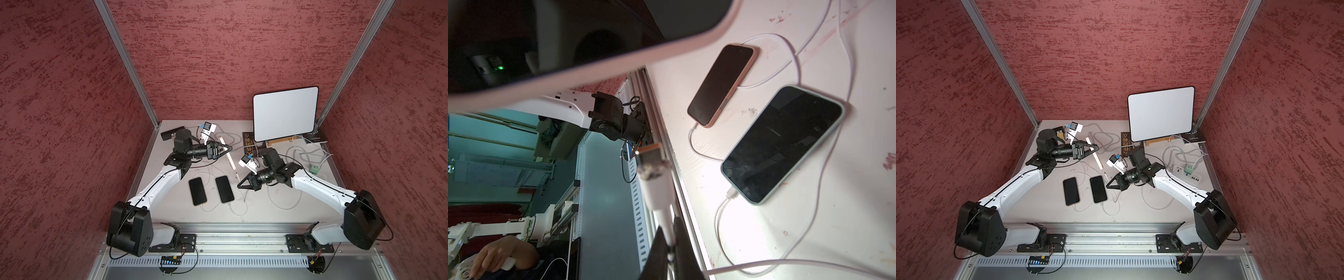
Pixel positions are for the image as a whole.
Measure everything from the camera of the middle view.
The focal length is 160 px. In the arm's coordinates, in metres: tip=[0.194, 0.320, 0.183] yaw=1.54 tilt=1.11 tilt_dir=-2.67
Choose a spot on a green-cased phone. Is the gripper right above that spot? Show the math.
Green-cased phone: pixel (782, 145)
Spot straight below the gripper: (760, 222)
Offset right in the image ≈ 0.049 m
Offset up in the image ≈ 0.085 m
Image right, in the arm's axes = (cos(yaw), sin(yaw)) = (cos(1.54), sin(1.54)) = (0.031, 1.000)
Image up, in the arm's axes = (-sin(yaw), cos(yaw)) = (-1.000, 0.031)
Move = offset right × image right + offset up × image up = 0.049 × (0.031, 1.000) + 0.085 × (-1.000, 0.031) = (-0.083, 0.052) m
Goal = tip + move = (0.194, 0.320) + (-0.083, 0.052) = (0.111, 0.372) m
Distance to move = √((-0.083)² + 0.052²) = 0.098 m
Lined up (within 0.02 m)? 0.098 ≥ 0.02, so no
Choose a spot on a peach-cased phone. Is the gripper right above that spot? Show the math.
Peach-cased phone: pixel (722, 85)
Spot straight below the gripper: (760, 222)
Offset right in the image ≈ -0.013 m
Offset up in the image ≈ 0.214 m
Image right, in the arm's axes = (cos(yaw), sin(yaw)) = (cos(1.54), sin(1.54)) = (0.031, 1.000)
Image up, in the arm's axes = (-sin(yaw), cos(yaw)) = (-1.000, 0.031)
Move = offset right × image right + offset up × image up = -0.013 × (0.031, 1.000) + 0.214 × (-1.000, 0.031) = (-0.214, -0.006) m
Goal = tip + move = (0.194, 0.320) + (-0.214, -0.006) = (-0.020, 0.314) m
Distance to move = √((-0.214)² + (-0.006)²) = 0.214 m
Lined up (within 0.02 m)? 0.214 ≥ 0.02, so no
